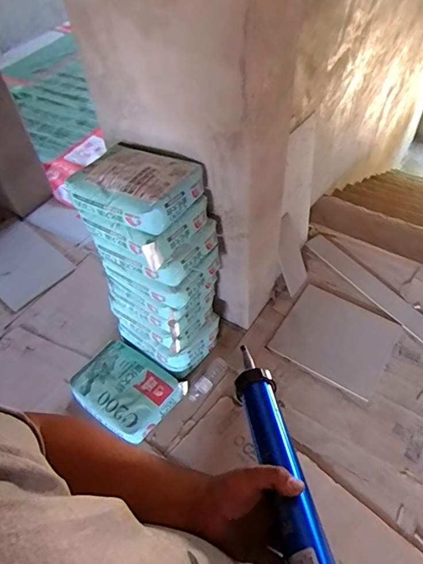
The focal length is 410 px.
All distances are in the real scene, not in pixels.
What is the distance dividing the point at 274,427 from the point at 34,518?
0.381 metres

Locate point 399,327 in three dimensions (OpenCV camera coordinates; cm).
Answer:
(87.8, 21.1, 193.2)

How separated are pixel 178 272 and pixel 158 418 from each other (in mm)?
663

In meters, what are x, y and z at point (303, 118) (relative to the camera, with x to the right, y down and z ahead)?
(0.407, -0.725, 1.829)

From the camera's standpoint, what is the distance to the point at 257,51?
1024 mm

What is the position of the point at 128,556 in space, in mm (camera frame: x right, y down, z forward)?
(-63, 208, 314)

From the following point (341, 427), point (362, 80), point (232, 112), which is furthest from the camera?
point (362, 80)

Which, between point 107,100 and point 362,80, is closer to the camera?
point 107,100

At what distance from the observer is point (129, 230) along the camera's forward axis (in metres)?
1.336

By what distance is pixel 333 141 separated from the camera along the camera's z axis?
2441 mm

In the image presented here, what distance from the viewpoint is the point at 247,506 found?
1.631ft

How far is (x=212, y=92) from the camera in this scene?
120.2 centimetres

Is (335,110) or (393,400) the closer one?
(393,400)

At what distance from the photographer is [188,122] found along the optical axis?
134.7cm

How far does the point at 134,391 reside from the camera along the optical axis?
1729 mm

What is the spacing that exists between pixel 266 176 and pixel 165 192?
348mm

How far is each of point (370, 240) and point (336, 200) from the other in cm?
32.3

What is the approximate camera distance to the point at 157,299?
1.508 meters

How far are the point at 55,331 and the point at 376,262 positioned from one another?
1.702 metres

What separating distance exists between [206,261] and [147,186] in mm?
361

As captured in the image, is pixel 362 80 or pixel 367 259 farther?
pixel 362 80

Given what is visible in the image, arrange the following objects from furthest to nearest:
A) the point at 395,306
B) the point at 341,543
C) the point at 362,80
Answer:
the point at 362,80, the point at 395,306, the point at 341,543

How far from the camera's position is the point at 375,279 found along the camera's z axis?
2142 mm
